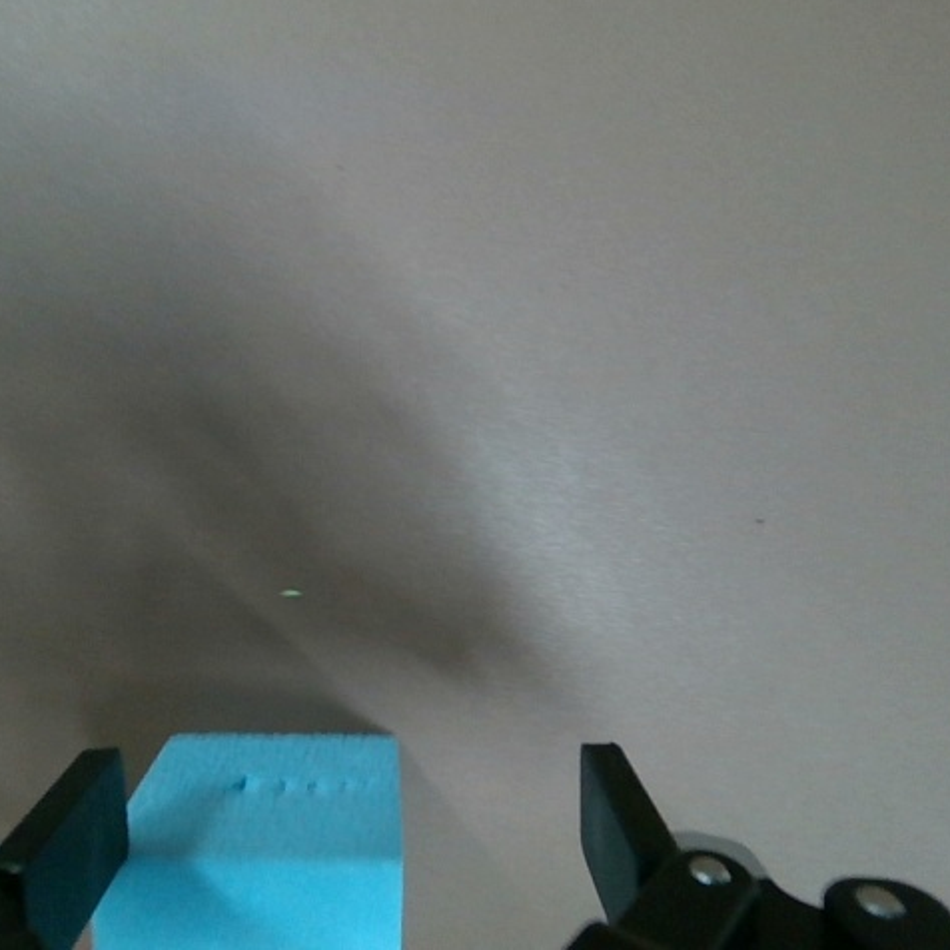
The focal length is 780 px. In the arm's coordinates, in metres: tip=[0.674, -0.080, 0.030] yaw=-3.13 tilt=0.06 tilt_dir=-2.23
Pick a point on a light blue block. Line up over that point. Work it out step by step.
Light blue block: pixel (254, 843)
Where the gripper would land: (357, 698)
Gap right in the picture ≈ -0.019 m
Gap up in the picture ≈ -0.010 m
Picture right, in the arm's axes = (cos(yaw), sin(yaw)) = (cos(-3.13), sin(-3.13)) = (-1.000, -0.012)
Picture up, in the arm's axes = (-sin(yaw), cos(yaw)) = (0.012, -1.000)
Move = gap right × picture right + gap up × picture up = -0.019 × (-1.000, -0.012) + (-0.010) × (0.012, -1.000) = (0.019, 0.010) m
Goal = tip + move = (0.674, -0.080) + (0.019, 0.010) = (0.693, -0.070) m
Length of the move = √(0.019² + 0.010²) = 0.021 m
Lined up already (within 0.02 m)? 0.021 ≥ 0.02, so no
